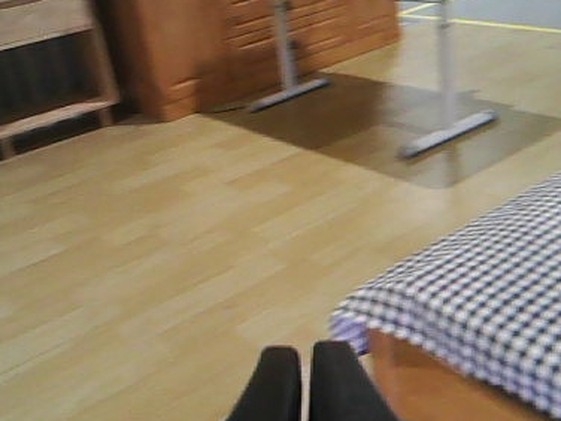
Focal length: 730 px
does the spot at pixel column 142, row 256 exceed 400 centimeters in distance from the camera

no

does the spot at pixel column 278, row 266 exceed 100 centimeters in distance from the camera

yes

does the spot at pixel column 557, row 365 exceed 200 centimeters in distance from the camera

no

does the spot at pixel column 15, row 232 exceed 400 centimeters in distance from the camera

no

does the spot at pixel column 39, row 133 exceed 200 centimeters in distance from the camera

yes

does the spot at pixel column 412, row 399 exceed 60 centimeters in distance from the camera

yes

